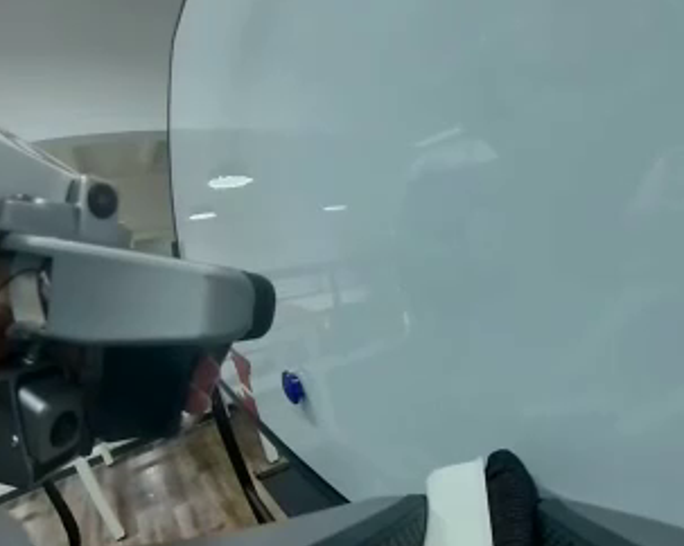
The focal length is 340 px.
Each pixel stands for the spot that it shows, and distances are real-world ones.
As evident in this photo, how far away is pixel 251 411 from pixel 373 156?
1.427 ft

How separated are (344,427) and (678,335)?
8.87 inches

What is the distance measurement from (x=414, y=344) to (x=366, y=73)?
5.22 inches

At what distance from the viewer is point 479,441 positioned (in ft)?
0.42

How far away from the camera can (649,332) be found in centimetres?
6.5

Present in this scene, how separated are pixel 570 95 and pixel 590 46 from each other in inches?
0.62

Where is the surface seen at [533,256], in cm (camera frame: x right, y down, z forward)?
(5.9, -0.7, 9.6)

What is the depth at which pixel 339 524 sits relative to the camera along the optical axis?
7.8 centimetres

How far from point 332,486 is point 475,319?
25.7cm

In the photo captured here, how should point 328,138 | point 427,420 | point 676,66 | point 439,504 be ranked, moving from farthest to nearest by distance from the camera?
point 328,138, point 427,420, point 439,504, point 676,66

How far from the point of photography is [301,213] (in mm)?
241

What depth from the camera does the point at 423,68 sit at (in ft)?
0.43

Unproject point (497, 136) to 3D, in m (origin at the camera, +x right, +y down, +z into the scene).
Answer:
(0.047, -0.047, 0.103)

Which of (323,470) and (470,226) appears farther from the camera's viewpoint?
(323,470)

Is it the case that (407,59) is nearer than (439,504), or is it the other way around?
(439,504)

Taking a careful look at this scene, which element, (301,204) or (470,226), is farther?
(301,204)

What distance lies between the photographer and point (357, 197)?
181 mm

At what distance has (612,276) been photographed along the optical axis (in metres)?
0.07

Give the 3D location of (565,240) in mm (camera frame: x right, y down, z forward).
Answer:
(63, -12, 86)

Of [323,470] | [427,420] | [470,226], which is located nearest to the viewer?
[470,226]

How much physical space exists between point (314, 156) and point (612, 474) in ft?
0.73

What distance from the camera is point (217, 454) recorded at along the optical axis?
186.6 centimetres

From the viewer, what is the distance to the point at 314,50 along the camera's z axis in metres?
0.21
